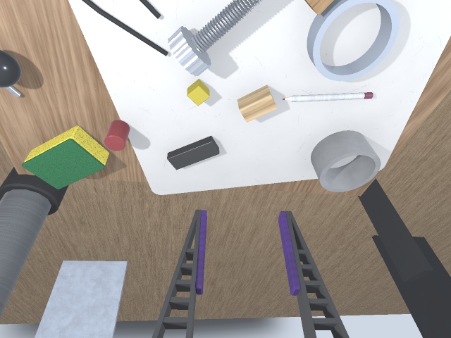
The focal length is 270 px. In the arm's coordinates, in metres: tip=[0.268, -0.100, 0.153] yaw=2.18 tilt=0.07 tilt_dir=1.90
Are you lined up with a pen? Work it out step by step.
Pen: pixel (330, 97)
Spot straight below the gripper: (217, 33)
Gap right in the picture ≈ 0.152 m
Gap up in the picture ≈ -0.089 m
Picture right, in the arm's axes = (cos(yaw), sin(yaw)) = (cos(2.18), sin(2.18)) = (-0.572, 0.820)
Picture up, in the arm's axes = (-sin(yaw), cos(yaw)) = (-0.820, -0.572)
Move = gap right × picture right + gap up × picture up = 0.152 × (-0.572, 0.820) + (-0.089) × (-0.820, -0.572) = (-0.014, 0.176) m
Goal = tip + move = (0.268, -0.100) + (-0.014, 0.176) = (0.254, 0.076) m
Distance to move = √((-0.014)² + 0.176²) = 0.177 m
Lined up (within 0.02 m)? 0.177 ≥ 0.02, so no
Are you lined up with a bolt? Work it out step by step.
Bolt: pixel (204, 39)
Spot straight below the gripper: (217, 33)
Gap right in the picture ≈ -0.014 m
Gap up in the picture ≈ -0.005 m
Picture right, in the arm's axes = (cos(yaw), sin(yaw)) = (cos(2.18), sin(2.18)) = (-0.572, 0.820)
Picture up, in the arm's axes = (-sin(yaw), cos(yaw)) = (-0.820, -0.572)
Move = gap right × picture right + gap up × picture up = -0.014 × (-0.572, 0.820) + (-0.005) × (-0.820, -0.572) = (0.012, -0.009) m
Goal = tip + move = (0.268, -0.100) + (0.012, -0.009) = (0.280, -0.109) m
Distance to move = √(0.012² + (-0.009)²) = 0.015 m
Lined up (within 0.02 m)? 0.015 < 0.02, so yes
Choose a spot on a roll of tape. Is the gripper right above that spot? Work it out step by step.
Roll of tape: pixel (369, 55)
Spot straight below the gripper: (217, 33)
Gap right in the picture ≈ 0.182 m
Gap up in the picture ≈ -0.032 m
Picture right, in the arm's axes = (cos(yaw), sin(yaw)) = (cos(2.18), sin(2.18)) = (-0.572, 0.820)
Picture up, in the arm's axes = (-sin(yaw), cos(yaw)) = (-0.820, -0.572)
Move = gap right × picture right + gap up × picture up = 0.182 × (-0.572, 0.820) + (-0.032) × (-0.820, -0.572) = (-0.078, 0.168) m
Goal = tip + move = (0.268, -0.100) + (-0.078, 0.168) = (0.190, 0.068) m
Distance to move = √((-0.078)² + 0.168²) = 0.185 m
Lined up (within 0.02 m)? 0.185 ≥ 0.02, so no
